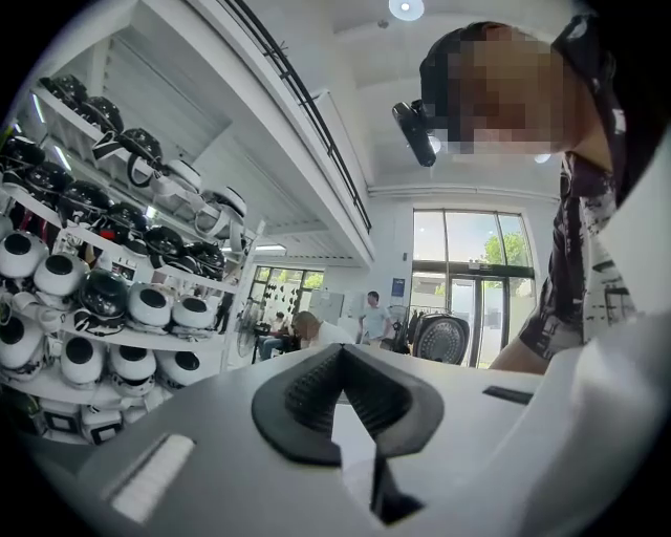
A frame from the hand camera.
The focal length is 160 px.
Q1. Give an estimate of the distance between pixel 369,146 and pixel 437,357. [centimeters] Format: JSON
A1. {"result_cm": 504.7}

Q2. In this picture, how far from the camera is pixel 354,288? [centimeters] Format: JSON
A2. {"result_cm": 412.2}

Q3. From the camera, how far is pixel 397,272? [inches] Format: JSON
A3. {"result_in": 152.0}

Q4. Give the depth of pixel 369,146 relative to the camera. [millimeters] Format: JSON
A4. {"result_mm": 3825}

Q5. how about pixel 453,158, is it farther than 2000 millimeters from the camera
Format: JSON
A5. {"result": true}

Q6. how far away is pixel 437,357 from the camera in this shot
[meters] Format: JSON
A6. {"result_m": 0.528}

